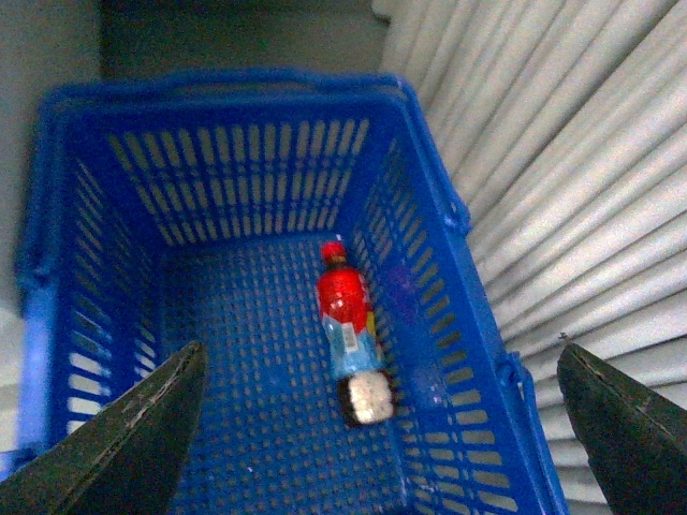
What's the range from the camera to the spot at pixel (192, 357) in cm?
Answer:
The spot at pixel (192, 357) sits about 9.1 centimetres away.
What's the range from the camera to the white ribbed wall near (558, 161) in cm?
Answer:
The white ribbed wall near (558, 161) sits about 37.0 centimetres away.
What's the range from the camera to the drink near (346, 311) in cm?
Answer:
The drink near (346, 311) sits about 52.8 centimetres away.
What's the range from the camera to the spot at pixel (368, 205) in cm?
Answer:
The spot at pixel (368, 205) sits about 52.3 centimetres away.
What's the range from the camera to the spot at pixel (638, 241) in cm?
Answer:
The spot at pixel (638, 241) sits about 30.3 centimetres away.
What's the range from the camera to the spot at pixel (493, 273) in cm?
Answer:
The spot at pixel (493, 273) sits about 48.1 centimetres away.
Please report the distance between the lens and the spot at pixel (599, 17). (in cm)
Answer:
It's 31.9 centimetres away.
